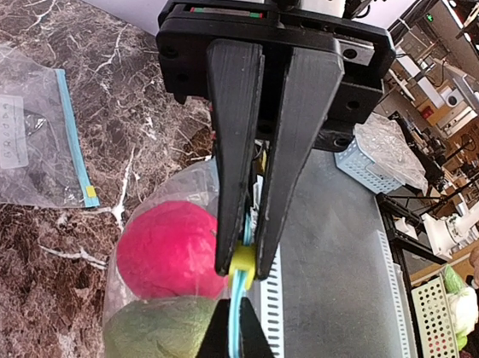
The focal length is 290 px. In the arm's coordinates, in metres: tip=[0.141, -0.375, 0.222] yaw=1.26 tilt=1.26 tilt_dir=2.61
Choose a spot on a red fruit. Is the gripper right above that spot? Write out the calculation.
Red fruit: at (167, 246)
Where the gripper would land: (109, 344)
Error right in the picture ≈ -0.007 m (as if seen from straight overhead; perspective puts the point's pixel right of the landing spot)
Error up in the picture ≈ 0.047 m
Picture right, in the arm's axes = (cos(yaw), sin(yaw)) = (cos(1.26), sin(1.26)) = (0.306, 0.952)
Picture up, in the arm's axes = (-sin(yaw), cos(yaw)) = (-0.952, 0.306)
Move = error right * picture right + error up * picture up = -0.007 * (0.306, 0.952) + 0.047 * (-0.952, 0.306) = (-0.047, 0.008) m
Target = tip + move = (0.141, -0.375) + (-0.047, 0.008) = (0.094, -0.367) m
Distance to move = sqrt((-0.047)^2 + 0.008^2) = 0.048 m
Lined up (within 0.02 m)? 0.048 >= 0.02, so no
